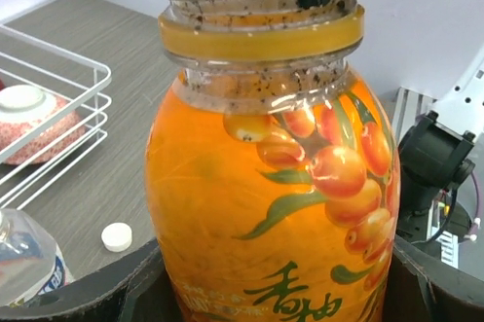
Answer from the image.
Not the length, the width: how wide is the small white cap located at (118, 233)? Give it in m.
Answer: 0.032 meters.
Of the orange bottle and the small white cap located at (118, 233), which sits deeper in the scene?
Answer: The small white cap.
